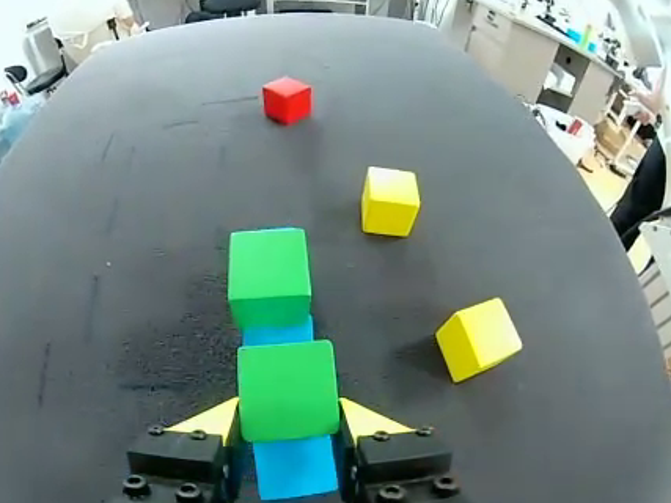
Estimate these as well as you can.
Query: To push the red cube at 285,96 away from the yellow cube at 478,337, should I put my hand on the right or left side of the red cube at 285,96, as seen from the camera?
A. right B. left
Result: A.
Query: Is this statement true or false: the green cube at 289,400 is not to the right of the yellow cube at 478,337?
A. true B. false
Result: A.
